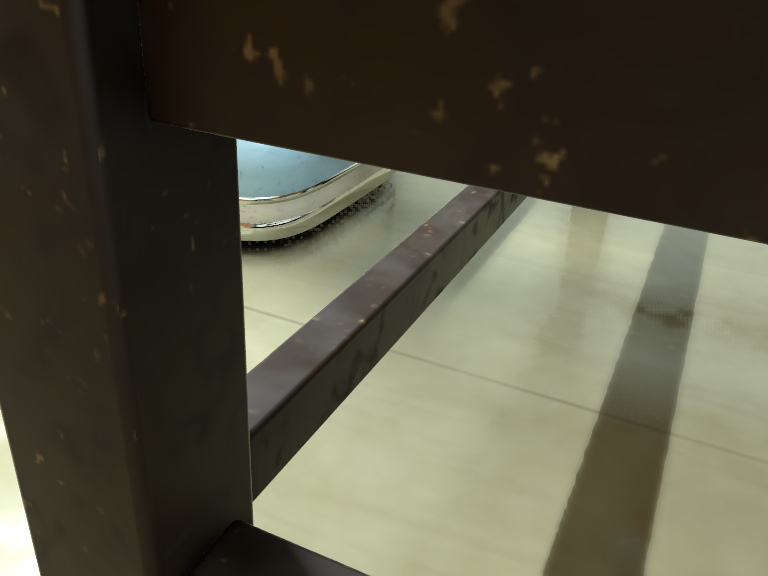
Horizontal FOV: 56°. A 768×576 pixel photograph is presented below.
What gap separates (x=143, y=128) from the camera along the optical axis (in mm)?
181

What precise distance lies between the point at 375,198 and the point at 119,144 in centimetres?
99.8

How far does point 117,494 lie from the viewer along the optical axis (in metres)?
0.221

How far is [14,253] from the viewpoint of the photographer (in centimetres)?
19.5

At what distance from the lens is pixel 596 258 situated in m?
1.002

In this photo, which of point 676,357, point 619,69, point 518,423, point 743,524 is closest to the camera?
point 619,69

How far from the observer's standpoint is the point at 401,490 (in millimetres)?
583

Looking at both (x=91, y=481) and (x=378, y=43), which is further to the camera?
(x=91, y=481)

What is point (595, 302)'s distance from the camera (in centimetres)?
88.6

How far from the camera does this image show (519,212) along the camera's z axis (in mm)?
1143

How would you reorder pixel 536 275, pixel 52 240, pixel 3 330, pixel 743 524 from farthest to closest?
pixel 536 275 > pixel 743 524 > pixel 3 330 > pixel 52 240

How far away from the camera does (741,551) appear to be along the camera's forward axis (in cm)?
54.4

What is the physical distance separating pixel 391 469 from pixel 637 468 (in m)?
0.211

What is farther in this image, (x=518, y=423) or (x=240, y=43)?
(x=518, y=423)

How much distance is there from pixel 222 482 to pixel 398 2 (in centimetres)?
18.2

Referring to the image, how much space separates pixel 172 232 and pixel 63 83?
0.050m

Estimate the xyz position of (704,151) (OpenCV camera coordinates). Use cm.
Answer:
(5.7, -2.4, 12.8)

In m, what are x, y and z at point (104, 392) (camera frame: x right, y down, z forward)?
(-0.078, 0.029, 0.203)

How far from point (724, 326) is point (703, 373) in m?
0.121

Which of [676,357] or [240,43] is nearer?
[240,43]

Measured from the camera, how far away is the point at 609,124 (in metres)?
0.133

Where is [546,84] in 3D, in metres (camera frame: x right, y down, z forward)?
(0.030, -0.038, 0.135)

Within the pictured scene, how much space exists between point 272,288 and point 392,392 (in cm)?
24.8
